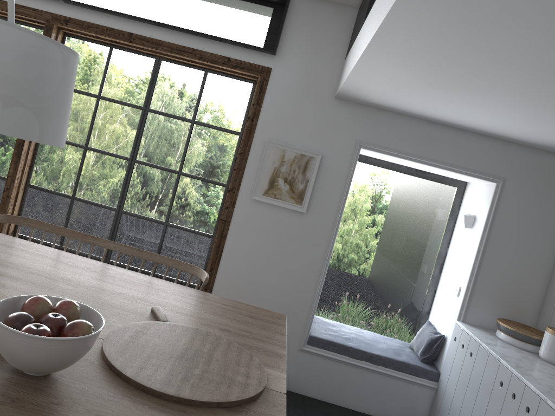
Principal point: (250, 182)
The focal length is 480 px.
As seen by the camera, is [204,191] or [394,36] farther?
[204,191]

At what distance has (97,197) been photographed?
398 centimetres

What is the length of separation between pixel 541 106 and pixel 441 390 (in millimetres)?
2227

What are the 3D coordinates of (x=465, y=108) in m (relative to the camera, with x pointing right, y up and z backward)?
(1.30, 0.45, -2.89)

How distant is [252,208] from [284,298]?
743mm

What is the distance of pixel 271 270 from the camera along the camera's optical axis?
12.3 feet

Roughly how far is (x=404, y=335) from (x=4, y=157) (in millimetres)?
3786

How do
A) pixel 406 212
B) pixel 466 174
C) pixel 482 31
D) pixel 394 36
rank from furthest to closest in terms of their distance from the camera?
pixel 406 212 > pixel 466 174 > pixel 394 36 > pixel 482 31

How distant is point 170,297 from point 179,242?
1.56m

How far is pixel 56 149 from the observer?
13.1ft

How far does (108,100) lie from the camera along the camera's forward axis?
395 centimetres

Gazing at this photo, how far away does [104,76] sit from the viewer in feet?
13.0

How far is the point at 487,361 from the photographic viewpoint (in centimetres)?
302

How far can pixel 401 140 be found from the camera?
3.64 meters

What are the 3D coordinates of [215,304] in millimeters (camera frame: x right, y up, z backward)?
(-172, -627, -2463)

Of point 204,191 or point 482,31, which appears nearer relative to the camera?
point 482,31

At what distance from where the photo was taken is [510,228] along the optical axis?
11.8 ft

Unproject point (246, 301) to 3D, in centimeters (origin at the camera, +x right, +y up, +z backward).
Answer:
(-2, -94, -375)

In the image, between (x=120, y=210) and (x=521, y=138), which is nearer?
(x=521, y=138)

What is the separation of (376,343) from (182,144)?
2.29m

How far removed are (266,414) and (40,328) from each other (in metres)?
0.73

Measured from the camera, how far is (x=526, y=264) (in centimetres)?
359

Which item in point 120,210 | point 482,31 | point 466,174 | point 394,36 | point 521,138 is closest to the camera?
point 482,31
